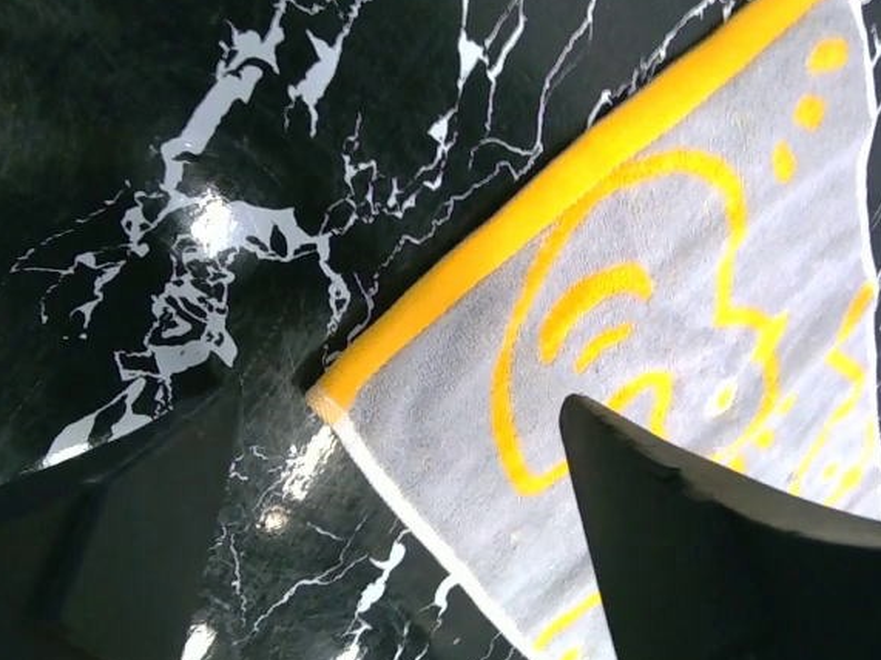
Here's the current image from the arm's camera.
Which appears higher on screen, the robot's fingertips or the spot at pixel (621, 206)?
In the photo, the spot at pixel (621, 206) appears higher than the robot's fingertips.
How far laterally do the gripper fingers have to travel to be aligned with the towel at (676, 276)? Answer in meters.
My estimate is 0.104 m right.
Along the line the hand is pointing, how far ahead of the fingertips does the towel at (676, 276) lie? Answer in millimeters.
Roughly 81 mm.
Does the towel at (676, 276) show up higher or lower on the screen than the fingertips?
The towel at (676, 276) is higher in the photo.
